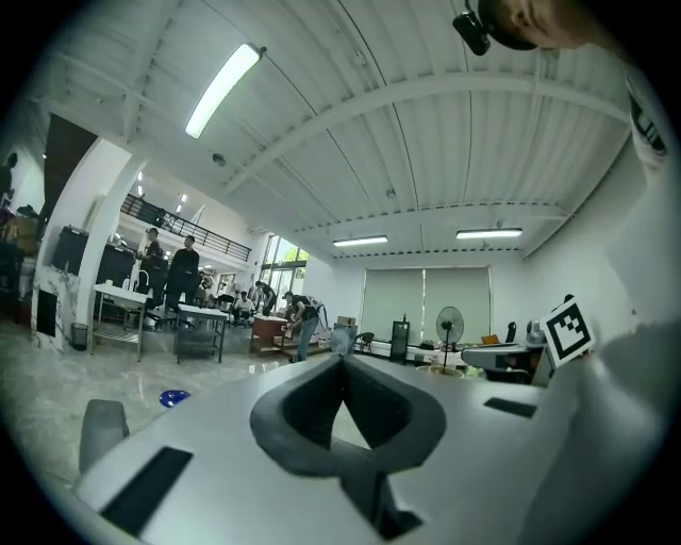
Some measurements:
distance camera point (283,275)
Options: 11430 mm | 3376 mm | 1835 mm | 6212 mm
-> 6212 mm
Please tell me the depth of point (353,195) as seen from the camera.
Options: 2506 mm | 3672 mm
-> 2506 mm
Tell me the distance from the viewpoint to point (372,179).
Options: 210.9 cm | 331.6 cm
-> 210.9 cm
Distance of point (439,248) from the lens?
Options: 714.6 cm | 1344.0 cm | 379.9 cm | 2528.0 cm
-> 379.9 cm
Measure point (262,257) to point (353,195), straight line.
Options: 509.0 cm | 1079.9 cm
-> 509.0 cm
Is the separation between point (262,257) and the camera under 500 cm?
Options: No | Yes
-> No
